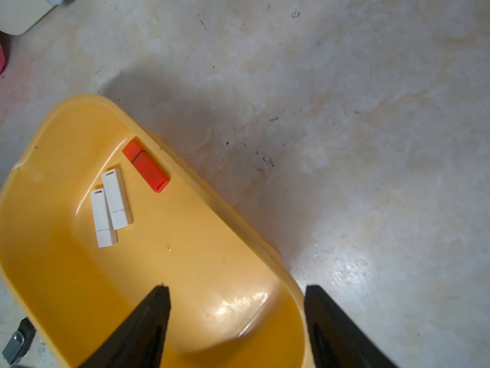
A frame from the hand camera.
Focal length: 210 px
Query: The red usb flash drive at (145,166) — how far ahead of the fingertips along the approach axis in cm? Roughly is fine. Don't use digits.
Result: twelve centimetres
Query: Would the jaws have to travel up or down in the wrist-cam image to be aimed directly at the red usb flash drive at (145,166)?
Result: up
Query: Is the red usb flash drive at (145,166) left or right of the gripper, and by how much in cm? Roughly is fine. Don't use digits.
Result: left eight centimetres
